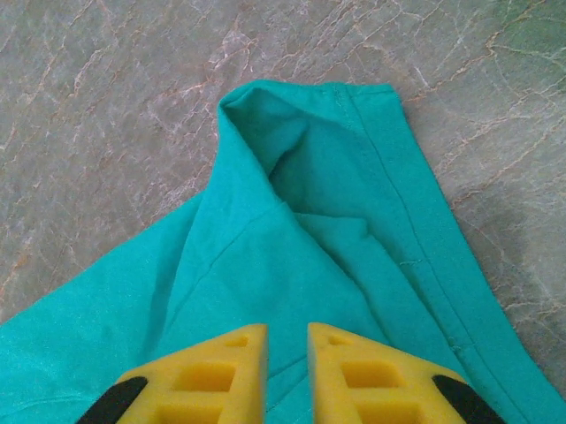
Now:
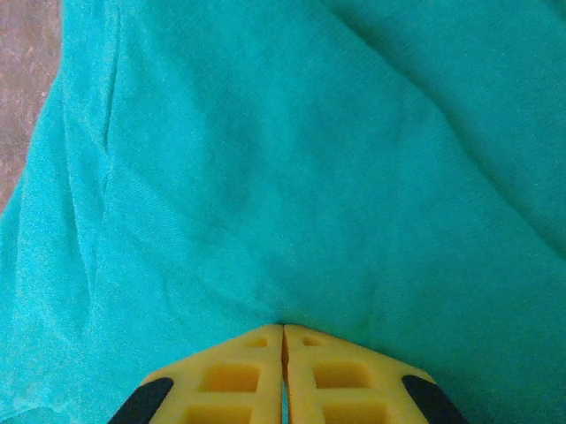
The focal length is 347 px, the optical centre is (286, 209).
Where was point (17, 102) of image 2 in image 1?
[129, 186]
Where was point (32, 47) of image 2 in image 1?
[151, 156]
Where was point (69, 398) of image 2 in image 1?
hidden
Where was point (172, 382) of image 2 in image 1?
on the gripper
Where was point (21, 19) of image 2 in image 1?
[147, 141]
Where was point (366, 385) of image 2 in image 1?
on the gripper
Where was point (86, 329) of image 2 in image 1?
[161, 335]
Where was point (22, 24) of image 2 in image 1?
[147, 144]
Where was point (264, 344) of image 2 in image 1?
on the gripper
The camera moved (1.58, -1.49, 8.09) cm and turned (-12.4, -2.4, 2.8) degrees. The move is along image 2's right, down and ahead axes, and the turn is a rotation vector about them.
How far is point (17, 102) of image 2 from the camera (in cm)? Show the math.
Match in image 1: (129, 186)
Lens distortion: small
Without the rotation = (129, 186) rotated by (12.4, 2.4, -2.8) degrees = (138, 117)
Shift in x = 138 - 17 = 121 px
Pixels from centre = 138 - 286 = -148 px
Depth = (focal length * move right - pixels from centre * move ahead) / shift = (347 * 1.58 - (-148) * 8.09) / 121 = (548.26 - (-1197.32)) / 121 = 1745.58 / 121 = 14.4 cm
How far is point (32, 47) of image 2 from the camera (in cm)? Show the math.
Match in image 1: (151, 156)
Lens distortion: small
Without the rotation = (151, 156) rotated by (12.4, 2.4, -2.8) degrees = (156, 84)
Shift in x = 156 - 32 = 124 px
Pixels from centre = 156 - 286 = -130 px
Depth = (focal length * move right - pixels from centre * move ahead) / shift = (347 * 1.58 - (-130) * 8.09) / 124 = (548.26 - (-1051.7)) / 124 = 1599.96 / 124 = 12.9 cm
